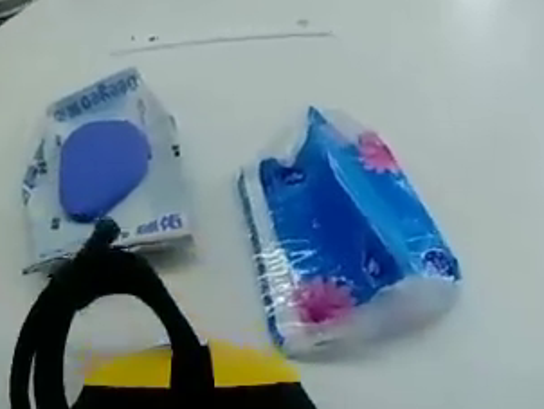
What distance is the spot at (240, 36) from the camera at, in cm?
Depth: 42.8 centimeters.
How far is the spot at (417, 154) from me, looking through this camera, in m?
Looks like 0.269 meters.
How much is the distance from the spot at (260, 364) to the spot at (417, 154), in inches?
About 8.7 inches apart.
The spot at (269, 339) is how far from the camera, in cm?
I'd say 18.4 centimeters.
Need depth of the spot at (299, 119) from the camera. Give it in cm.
About 30.5 centimeters from the camera.
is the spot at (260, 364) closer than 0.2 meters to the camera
Yes
